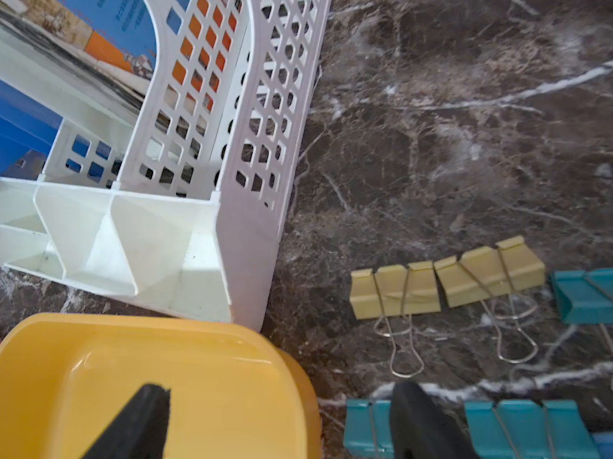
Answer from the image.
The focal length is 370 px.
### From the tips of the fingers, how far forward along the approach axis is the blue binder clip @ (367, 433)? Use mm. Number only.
67

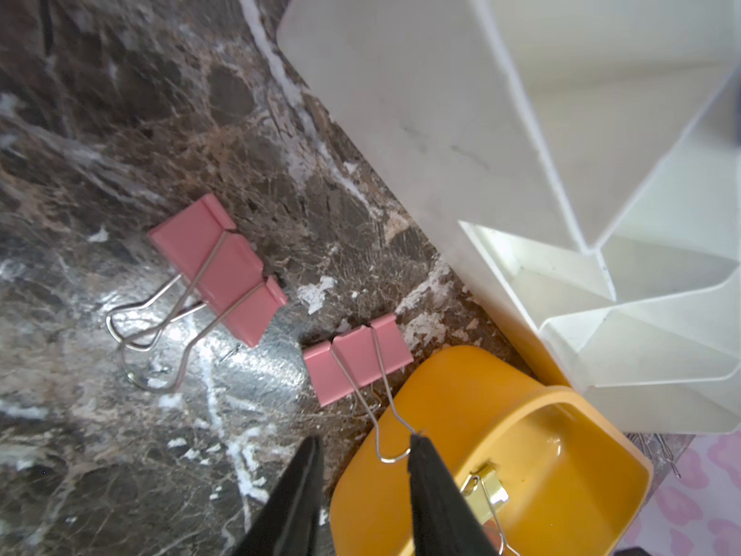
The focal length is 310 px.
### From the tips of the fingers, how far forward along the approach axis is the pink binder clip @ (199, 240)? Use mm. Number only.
40

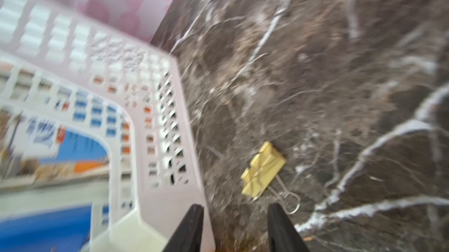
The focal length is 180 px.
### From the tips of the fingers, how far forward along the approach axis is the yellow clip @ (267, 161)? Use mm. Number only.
75

